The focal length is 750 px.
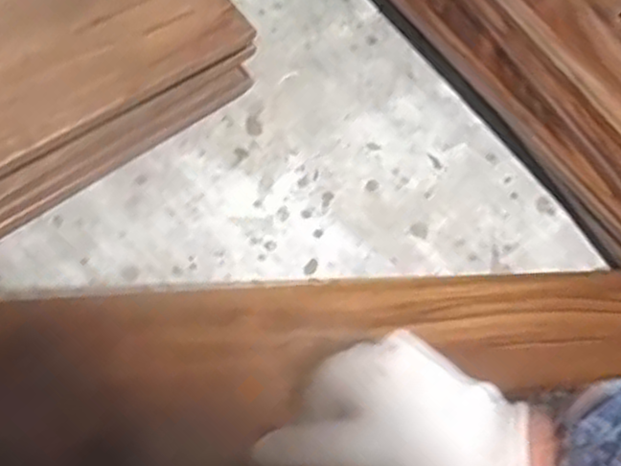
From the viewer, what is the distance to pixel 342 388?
1.306 ft

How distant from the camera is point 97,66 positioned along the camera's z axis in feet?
2.007

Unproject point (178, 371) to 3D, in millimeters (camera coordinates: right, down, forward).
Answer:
(-81, 85, 444)

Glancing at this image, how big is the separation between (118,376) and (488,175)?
423 mm

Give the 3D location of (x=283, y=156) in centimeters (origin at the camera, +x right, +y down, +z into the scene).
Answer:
(-2.7, -7.1, 71.9)

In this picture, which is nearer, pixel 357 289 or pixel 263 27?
pixel 357 289

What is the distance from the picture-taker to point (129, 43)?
0.627 metres

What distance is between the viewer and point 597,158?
0.671 meters

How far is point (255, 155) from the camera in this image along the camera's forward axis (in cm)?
71.6

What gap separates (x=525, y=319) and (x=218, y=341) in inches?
8.41

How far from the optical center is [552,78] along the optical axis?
0.689 m

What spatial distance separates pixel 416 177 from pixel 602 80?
0.556 ft

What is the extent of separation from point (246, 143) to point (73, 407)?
371 mm

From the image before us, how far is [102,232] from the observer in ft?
2.170

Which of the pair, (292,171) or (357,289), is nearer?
(357,289)

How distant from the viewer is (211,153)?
708mm

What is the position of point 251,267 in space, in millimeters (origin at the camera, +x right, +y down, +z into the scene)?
(-53, 31, 660)

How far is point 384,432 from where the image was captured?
38.7 cm

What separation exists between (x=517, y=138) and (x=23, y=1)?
451 mm

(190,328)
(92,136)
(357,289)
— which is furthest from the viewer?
(92,136)

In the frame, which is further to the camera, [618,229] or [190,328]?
[618,229]

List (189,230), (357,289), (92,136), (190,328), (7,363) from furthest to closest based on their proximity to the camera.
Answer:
1. (189,230)
2. (92,136)
3. (357,289)
4. (190,328)
5. (7,363)

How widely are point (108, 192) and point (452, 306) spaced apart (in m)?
0.335
